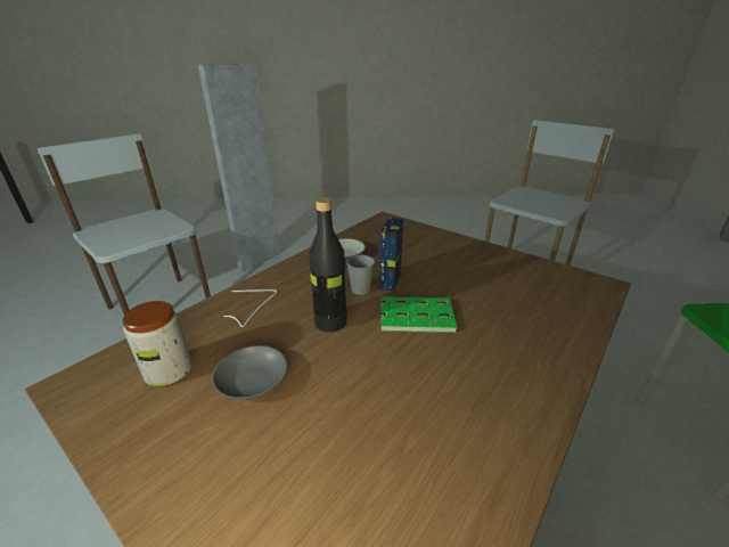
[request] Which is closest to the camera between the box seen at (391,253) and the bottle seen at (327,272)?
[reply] The bottle, I think.
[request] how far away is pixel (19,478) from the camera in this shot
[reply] Pixel (19,478) sits about 1273 mm away.
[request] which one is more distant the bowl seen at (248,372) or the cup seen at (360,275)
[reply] The cup is farther.
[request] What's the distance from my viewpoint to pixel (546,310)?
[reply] About 944 mm.
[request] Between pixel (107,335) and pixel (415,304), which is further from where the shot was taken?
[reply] pixel (107,335)
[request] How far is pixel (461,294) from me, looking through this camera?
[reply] I'd estimate 1005 mm.
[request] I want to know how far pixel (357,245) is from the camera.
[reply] 1217 mm from the camera.
